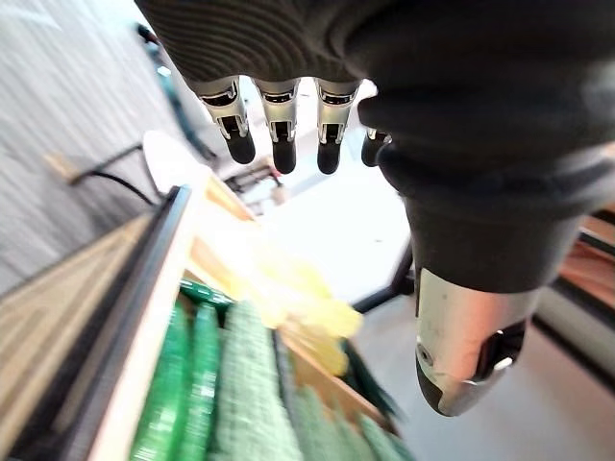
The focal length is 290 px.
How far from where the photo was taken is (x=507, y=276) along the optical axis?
70 millimetres

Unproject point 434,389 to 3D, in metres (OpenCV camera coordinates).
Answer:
(0.042, 0.053, 0.103)

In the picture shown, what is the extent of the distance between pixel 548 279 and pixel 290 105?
0.128 meters

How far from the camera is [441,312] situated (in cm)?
8.6

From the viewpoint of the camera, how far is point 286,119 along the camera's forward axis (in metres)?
0.154

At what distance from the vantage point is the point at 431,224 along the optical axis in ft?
0.235

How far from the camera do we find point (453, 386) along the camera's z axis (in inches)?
3.85

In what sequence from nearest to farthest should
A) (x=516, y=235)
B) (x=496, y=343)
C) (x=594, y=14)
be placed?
(x=594, y=14) < (x=516, y=235) < (x=496, y=343)

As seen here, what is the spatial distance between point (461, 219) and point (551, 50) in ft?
0.106

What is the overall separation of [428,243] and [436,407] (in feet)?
0.232

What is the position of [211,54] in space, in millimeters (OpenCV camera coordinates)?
(-29, -53, 83)

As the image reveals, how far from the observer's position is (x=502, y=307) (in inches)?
3.01

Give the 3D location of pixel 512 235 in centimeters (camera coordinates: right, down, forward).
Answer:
(4.3, -0.1, 6.4)

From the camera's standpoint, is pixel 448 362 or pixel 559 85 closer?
pixel 559 85

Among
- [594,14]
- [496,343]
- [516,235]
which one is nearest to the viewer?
[594,14]

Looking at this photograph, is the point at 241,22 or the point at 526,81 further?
the point at 241,22

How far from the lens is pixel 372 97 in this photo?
0.217 ft

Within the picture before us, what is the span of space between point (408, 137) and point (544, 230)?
35 millimetres

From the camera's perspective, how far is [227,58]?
0.083 metres

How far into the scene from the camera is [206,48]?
8.1cm

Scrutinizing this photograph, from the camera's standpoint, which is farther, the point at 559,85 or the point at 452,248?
the point at 452,248

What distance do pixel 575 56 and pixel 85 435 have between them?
178 mm
